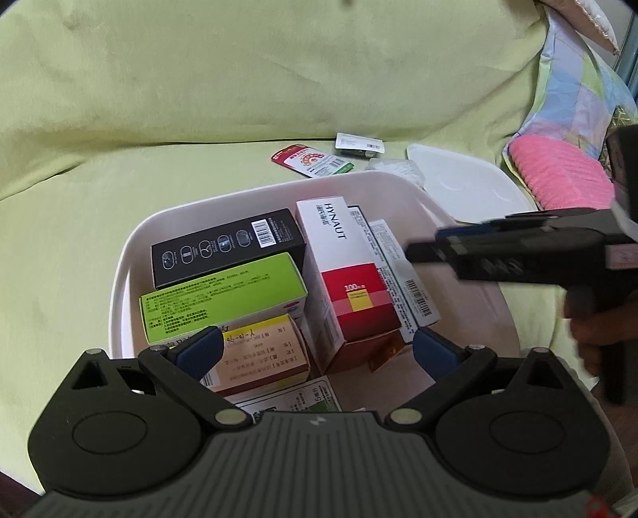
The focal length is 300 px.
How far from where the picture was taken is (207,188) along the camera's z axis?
0.415 meters

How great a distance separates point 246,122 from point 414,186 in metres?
0.332

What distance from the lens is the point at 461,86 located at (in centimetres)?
45.5

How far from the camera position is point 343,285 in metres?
0.209

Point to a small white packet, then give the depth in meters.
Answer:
(359, 144), 0.467 meters

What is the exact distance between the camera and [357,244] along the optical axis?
23.2 centimetres

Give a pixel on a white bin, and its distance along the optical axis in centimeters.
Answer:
[120,279], 18.2 centimeters

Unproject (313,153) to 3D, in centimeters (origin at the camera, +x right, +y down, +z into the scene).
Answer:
(-1.1, -17.8, 47.3)

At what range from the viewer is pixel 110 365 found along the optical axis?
0.246ft

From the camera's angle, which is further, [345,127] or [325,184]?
[345,127]

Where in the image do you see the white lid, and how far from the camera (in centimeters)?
[463, 183], 49.8 centimeters

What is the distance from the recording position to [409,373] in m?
0.277

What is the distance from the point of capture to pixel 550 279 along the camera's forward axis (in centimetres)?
10.5

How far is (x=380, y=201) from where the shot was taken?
0.293 metres

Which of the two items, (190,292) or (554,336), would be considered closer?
(190,292)

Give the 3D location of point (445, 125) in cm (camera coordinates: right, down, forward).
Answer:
(26.4, -28.5, 54.5)

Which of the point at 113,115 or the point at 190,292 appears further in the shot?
the point at 113,115

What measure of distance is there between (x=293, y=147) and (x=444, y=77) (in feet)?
1.021

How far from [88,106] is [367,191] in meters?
0.495

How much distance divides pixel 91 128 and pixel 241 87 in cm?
29.4
